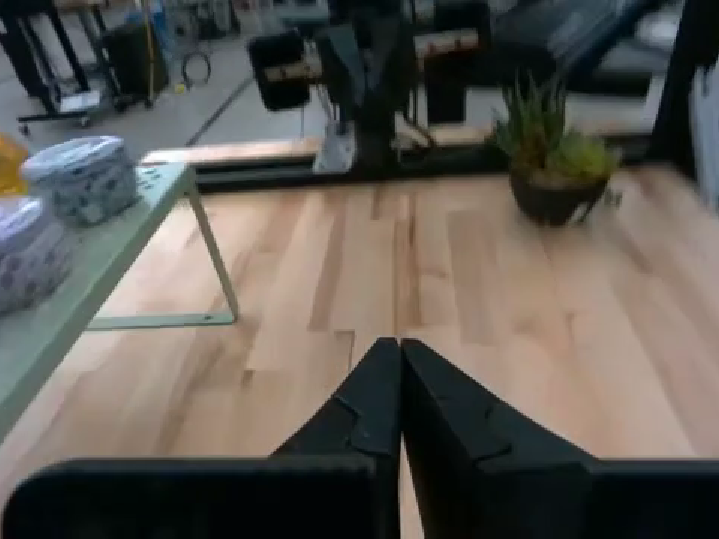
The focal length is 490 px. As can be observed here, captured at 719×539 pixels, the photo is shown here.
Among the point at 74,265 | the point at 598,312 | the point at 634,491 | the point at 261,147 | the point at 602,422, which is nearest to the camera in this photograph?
the point at 634,491

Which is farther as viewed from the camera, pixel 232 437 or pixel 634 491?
pixel 232 437

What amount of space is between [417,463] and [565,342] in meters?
0.336

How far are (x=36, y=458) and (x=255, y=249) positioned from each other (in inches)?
10.88

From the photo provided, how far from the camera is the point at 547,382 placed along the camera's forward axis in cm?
35.3

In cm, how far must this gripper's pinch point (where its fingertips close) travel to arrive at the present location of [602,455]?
26.2

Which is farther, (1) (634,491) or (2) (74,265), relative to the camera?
(2) (74,265)

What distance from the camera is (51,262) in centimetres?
23.8

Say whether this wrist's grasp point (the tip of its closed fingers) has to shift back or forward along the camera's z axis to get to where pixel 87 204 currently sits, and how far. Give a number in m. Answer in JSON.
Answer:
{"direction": "forward", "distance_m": 0.173}

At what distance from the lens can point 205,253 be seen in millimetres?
535

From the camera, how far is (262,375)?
1.253ft

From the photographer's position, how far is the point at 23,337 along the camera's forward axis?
207mm

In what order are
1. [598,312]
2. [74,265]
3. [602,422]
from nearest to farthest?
[74,265], [602,422], [598,312]

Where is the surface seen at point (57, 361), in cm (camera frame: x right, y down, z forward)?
(-13.0, 4.0, 20.6)

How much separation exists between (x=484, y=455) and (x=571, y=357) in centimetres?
34.9

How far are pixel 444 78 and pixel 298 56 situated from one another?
0.398 ft

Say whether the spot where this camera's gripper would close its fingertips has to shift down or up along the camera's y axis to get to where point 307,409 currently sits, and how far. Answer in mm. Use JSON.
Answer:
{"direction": "down", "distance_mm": 82}

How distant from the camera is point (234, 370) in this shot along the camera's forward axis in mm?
389

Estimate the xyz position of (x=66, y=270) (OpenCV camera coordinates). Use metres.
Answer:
(-0.150, 0.000, 0.246)

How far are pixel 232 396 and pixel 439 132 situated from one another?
478 mm

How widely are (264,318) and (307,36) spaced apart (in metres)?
0.240

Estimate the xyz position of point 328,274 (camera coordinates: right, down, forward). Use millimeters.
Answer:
(-31, 5, 485)

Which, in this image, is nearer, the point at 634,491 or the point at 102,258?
the point at 634,491

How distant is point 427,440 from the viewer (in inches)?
3.12

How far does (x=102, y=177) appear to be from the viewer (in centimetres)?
29.0

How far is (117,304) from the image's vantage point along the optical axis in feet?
1.542

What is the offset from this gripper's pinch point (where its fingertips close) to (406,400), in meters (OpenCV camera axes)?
(-0.001, 0.003, -0.022)
